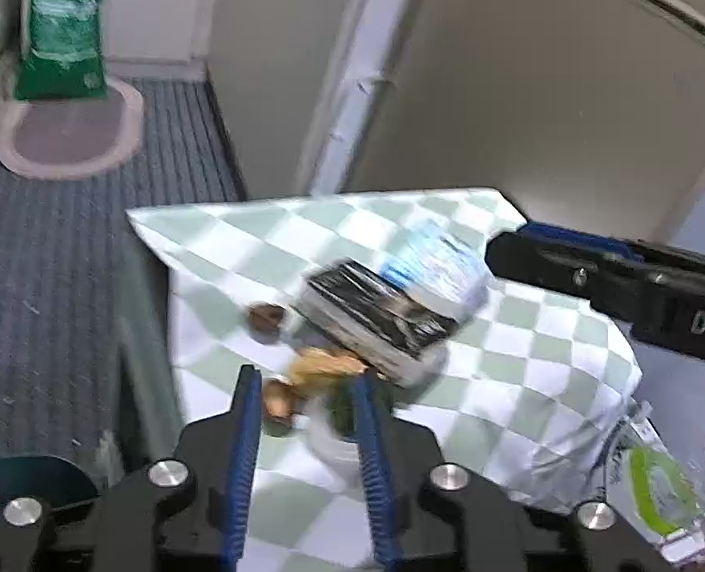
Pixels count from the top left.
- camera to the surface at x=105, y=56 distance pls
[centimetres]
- 121.9 centimetres
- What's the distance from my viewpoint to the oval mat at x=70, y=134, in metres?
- 1.027 metres
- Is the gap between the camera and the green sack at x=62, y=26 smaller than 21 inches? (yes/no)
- no
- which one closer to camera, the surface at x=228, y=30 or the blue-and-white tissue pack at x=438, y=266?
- the blue-and-white tissue pack at x=438, y=266
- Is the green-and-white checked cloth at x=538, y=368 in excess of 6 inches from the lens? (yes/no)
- yes
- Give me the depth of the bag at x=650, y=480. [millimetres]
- 502 millimetres
